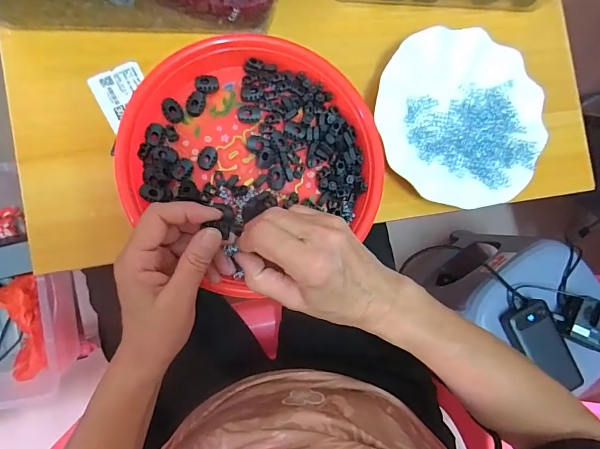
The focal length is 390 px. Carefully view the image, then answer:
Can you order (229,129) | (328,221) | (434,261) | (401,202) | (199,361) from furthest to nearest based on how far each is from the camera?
(434,261) → (199,361) → (401,202) → (229,129) → (328,221)

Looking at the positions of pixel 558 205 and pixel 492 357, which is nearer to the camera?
pixel 492 357

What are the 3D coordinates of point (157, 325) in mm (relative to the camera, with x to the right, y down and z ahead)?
(-98, 70, 259)

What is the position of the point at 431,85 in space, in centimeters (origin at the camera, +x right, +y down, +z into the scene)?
(14.0, -14.7, 43.2)

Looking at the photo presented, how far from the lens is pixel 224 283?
34.4 cm

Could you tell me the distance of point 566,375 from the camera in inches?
24.25

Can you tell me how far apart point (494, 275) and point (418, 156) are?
330 mm

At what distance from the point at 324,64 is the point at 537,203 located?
0.871 meters

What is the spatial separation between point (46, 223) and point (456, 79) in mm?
434

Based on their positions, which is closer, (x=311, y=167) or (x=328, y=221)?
(x=328, y=221)

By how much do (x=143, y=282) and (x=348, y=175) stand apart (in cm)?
22.1

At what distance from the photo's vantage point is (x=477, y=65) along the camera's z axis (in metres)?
0.438

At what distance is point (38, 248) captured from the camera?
34.5cm

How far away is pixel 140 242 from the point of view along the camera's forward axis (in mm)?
264

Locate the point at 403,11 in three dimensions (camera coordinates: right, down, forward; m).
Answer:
(0.112, -0.228, 0.444)

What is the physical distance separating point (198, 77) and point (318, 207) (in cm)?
16.8

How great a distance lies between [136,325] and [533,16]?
0.543 metres

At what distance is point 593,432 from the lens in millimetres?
285

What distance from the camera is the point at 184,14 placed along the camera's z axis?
36.9 cm

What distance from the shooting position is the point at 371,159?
15.32 inches

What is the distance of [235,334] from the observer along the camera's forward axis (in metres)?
0.524

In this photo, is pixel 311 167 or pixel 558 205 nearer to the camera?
pixel 311 167

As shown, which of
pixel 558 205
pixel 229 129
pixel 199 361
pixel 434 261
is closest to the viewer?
pixel 229 129
